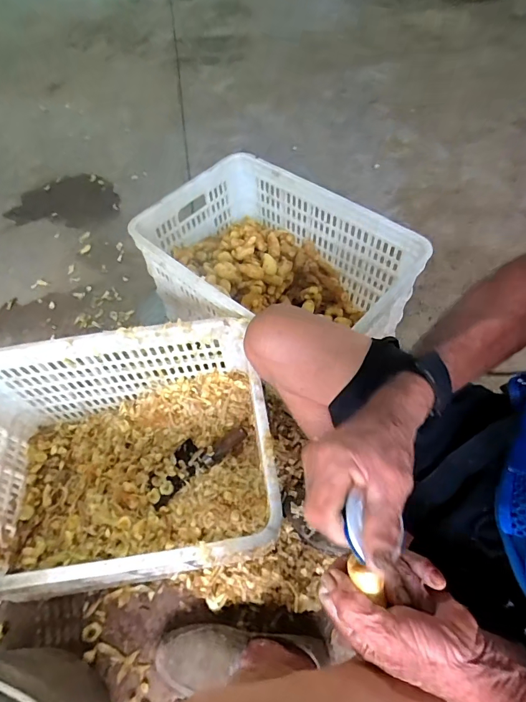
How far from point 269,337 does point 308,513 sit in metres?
0.27

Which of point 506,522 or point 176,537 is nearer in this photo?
point 506,522

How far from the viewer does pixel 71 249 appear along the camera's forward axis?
48.33 inches

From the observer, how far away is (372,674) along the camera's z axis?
302mm

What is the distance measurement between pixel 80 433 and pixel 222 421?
1.092 feet

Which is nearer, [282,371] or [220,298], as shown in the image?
[282,371]

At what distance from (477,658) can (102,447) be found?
2.327 ft

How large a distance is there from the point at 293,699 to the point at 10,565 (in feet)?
2.19

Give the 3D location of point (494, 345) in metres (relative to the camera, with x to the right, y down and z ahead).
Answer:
(0.214, -0.005, 0.368)

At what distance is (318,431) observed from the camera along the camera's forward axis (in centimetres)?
57.2

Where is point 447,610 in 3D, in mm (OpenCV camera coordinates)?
(144, 204, 312)

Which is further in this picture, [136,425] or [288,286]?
[288,286]

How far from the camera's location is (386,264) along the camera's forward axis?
850 mm

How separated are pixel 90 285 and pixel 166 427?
583 mm

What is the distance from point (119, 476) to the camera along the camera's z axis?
2.511ft

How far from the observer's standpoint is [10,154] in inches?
61.65

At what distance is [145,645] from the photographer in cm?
67.2

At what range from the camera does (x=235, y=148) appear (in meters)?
1.60

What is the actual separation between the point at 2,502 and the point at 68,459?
5.22 inches

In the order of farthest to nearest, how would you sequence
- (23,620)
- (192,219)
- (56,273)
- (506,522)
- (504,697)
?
1. (56,273)
2. (192,219)
3. (23,620)
4. (506,522)
5. (504,697)

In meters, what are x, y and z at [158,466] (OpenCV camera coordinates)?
(-0.199, 0.220, 0.757)

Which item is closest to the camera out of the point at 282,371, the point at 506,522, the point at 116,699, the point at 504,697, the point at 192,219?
the point at 504,697

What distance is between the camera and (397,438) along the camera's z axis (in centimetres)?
30.9
